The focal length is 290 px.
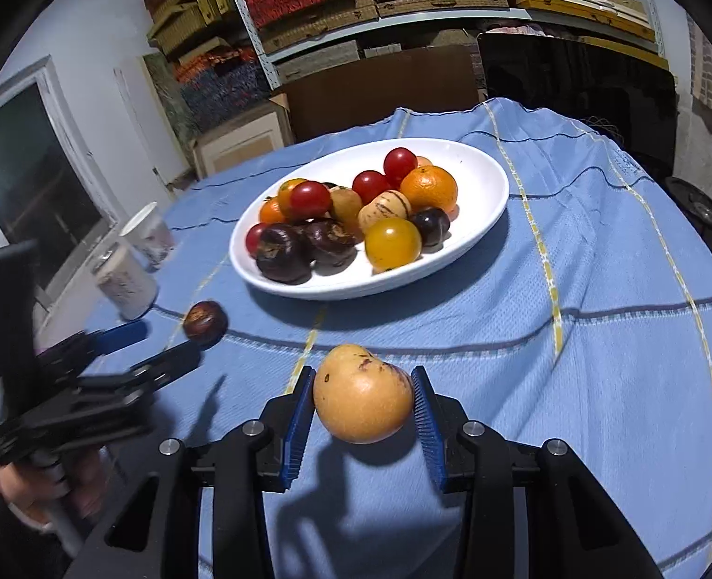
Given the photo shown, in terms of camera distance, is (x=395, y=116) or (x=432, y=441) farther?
(x=395, y=116)

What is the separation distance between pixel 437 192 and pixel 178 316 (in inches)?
10.94

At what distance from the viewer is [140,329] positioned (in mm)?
204

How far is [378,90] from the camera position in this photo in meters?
1.015

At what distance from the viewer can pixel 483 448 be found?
0.208 ft

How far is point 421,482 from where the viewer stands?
11.1 cm

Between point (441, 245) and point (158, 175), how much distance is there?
1.629 meters

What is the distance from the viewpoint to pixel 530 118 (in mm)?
378

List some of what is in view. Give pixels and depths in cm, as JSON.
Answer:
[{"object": "blue woven tablecloth", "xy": [597, 357], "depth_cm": 11.8}, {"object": "round tan-yellow fruit", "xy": [363, 394], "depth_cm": 9.7}, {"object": "white oval ceramic plate", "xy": [475, 169], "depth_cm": 25.0}]

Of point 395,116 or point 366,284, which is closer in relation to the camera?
point 366,284

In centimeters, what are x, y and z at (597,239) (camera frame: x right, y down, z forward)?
(17.1, -3.8, 15.0)

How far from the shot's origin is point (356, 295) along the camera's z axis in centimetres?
17.7

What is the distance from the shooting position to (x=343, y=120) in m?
1.141

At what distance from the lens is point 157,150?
1162 mm

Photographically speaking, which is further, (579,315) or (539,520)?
(579,315)

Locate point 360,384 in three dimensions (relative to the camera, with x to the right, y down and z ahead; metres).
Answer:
(0.001, 0.033, 0.099)

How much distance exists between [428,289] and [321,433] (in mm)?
116

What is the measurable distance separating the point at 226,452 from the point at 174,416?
0.169 metres
